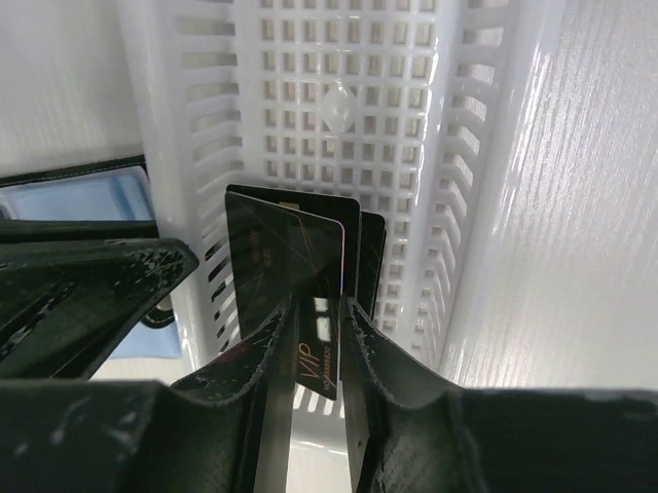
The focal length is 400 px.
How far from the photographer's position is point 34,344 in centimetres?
11.4

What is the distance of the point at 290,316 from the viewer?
12.0 cm

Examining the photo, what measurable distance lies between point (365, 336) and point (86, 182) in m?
0.141

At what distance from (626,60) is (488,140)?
0.142 ft

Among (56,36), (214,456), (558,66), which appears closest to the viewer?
(214,456)

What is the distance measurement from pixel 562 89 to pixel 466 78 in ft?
0.099

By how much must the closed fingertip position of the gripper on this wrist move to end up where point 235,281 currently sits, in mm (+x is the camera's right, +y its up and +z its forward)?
(-35, 7, 18)

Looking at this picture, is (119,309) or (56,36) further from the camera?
(56,36)

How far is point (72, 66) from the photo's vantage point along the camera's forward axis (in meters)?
0.157

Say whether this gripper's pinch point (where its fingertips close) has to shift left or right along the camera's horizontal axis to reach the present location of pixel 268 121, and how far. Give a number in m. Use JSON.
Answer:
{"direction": "left", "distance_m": 0.019}

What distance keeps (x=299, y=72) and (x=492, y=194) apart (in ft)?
0.267

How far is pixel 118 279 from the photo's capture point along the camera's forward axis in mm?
123

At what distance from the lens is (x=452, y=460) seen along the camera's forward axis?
0.112 feet

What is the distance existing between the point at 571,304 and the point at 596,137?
6.6 centimetres

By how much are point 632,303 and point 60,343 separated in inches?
7.86

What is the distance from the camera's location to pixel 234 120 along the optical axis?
154mm

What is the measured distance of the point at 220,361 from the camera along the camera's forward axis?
87 millimetres

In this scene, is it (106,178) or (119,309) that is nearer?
(119,309)

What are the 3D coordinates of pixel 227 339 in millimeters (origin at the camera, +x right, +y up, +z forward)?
(-44, -39, 175)

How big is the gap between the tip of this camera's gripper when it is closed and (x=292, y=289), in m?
0.014

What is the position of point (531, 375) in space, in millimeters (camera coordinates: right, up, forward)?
(90, -56, 178)

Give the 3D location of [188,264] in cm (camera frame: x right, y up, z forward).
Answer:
(-4.8, -0.5, 13.7)

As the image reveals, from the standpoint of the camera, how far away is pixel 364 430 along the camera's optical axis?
66mm

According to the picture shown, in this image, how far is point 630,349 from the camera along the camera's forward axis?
0.531 ft

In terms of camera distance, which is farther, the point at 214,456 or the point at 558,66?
the point at 558,66

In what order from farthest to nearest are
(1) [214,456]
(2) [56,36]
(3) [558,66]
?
(2) [56,36]
(3) [558,66]
(1) [214,456]

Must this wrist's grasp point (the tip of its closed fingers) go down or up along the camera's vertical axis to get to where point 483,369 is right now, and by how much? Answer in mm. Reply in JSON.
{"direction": "down", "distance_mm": 34}
